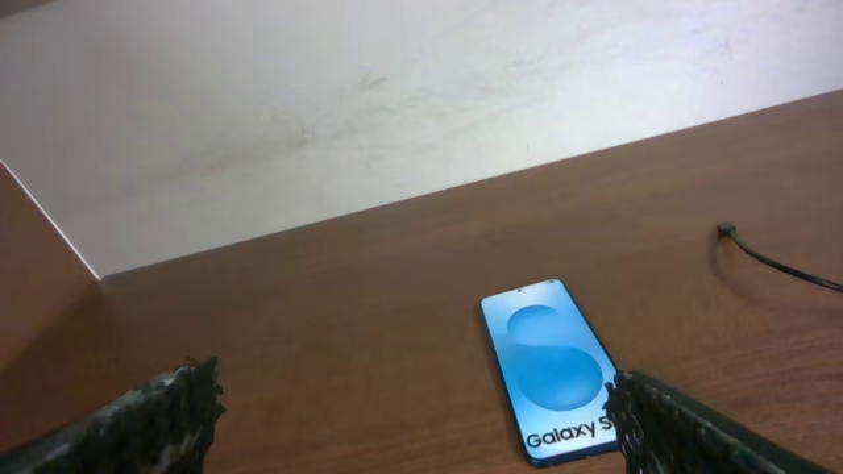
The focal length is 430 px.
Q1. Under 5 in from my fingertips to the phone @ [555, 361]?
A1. No

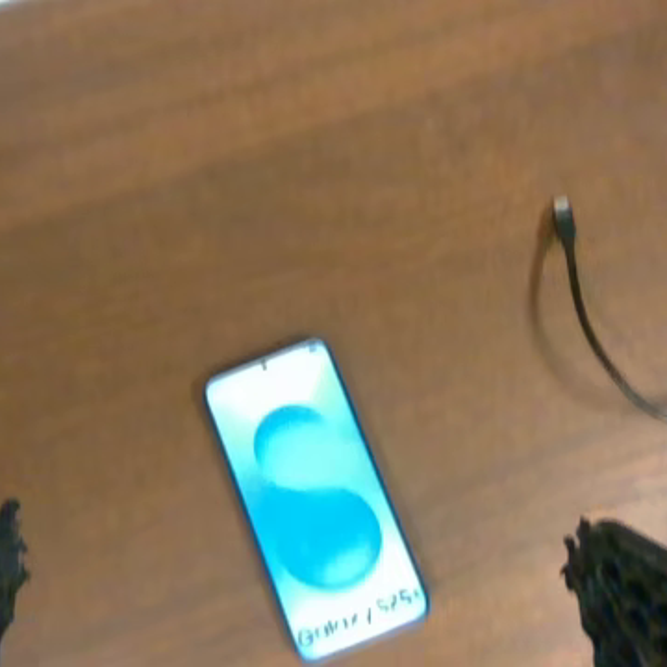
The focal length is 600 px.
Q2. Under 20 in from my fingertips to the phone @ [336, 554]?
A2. Yes

